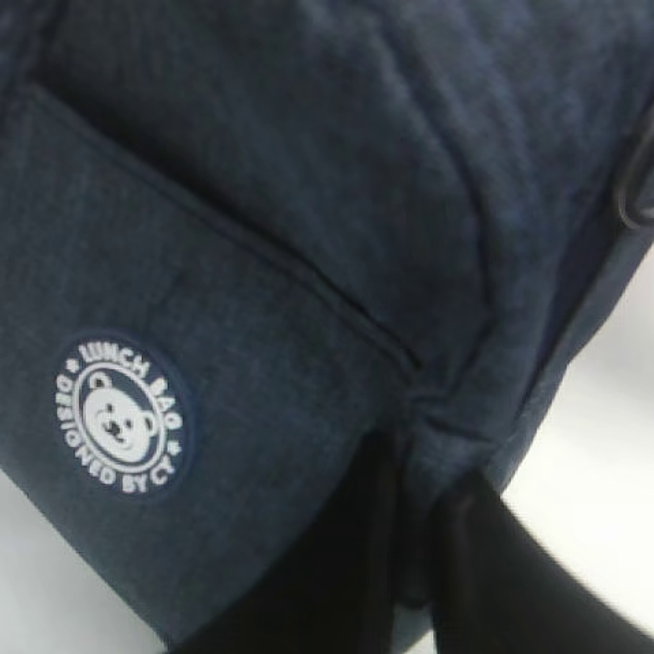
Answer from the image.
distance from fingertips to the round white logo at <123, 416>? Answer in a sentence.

I'd put it at 6.0 centimetres.

